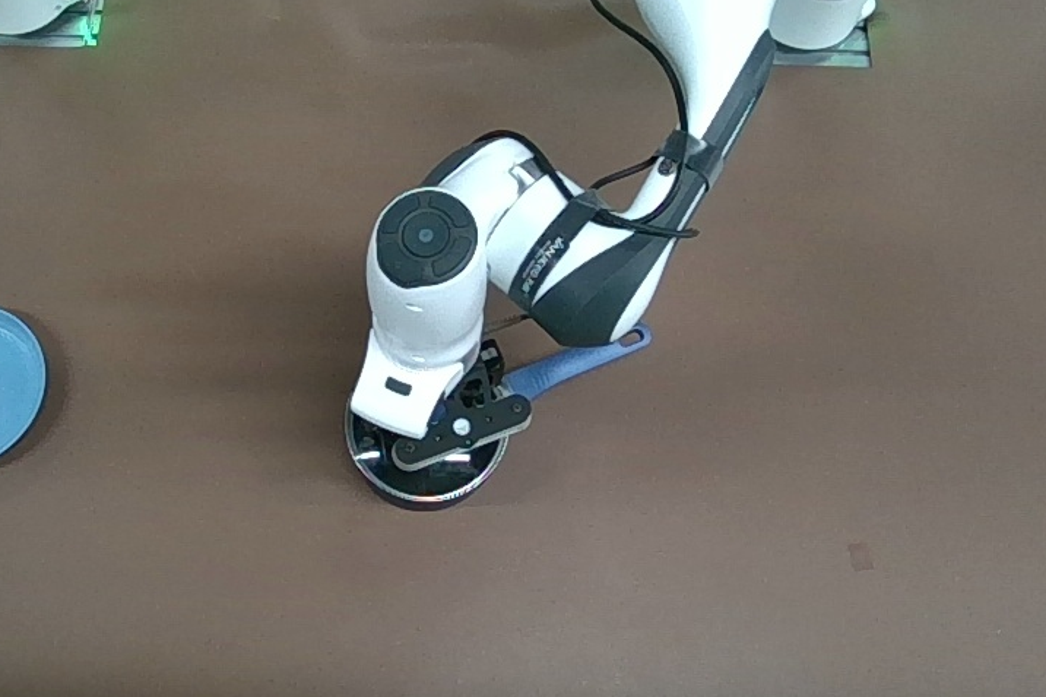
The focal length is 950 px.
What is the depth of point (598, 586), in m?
1.029
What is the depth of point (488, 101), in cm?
121.6
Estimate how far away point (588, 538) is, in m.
1.048
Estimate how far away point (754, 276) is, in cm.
114.6
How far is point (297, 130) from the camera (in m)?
1.213
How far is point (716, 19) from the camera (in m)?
0.641
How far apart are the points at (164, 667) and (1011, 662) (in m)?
0.893
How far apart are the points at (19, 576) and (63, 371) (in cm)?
23.4
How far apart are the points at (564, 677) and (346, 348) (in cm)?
43.7
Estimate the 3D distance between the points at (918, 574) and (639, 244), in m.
0.629
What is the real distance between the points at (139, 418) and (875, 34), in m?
1.062
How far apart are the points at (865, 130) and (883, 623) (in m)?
0.611
